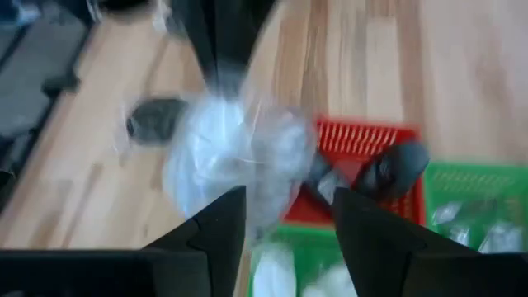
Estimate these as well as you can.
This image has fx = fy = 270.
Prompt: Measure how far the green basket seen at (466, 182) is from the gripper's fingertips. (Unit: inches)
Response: Around 10.0 in to the green basket seen at (466, 182).

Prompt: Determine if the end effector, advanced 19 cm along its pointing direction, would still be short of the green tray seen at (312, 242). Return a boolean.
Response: False

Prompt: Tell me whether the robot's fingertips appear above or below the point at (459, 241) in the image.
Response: The robot's fingertips appear above the point at (459, 241) in the image.

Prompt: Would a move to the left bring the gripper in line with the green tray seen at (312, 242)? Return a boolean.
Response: False

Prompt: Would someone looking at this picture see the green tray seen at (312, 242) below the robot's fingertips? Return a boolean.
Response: True.

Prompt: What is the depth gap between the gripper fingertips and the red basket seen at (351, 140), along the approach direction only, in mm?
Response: 191 mm along the approach axis.

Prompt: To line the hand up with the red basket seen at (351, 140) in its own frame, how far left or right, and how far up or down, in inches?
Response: To center the red basket seen at (351, 140) on the tool axis, the gripper moves 3.4 in to the right and 1.6 in down.

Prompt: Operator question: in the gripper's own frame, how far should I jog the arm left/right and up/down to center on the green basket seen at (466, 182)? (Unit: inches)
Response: The sideways and vertical offset from the gripper's axis to the green basket seen at (466, 182) is 7.7 in to the right and 2.8 in down.

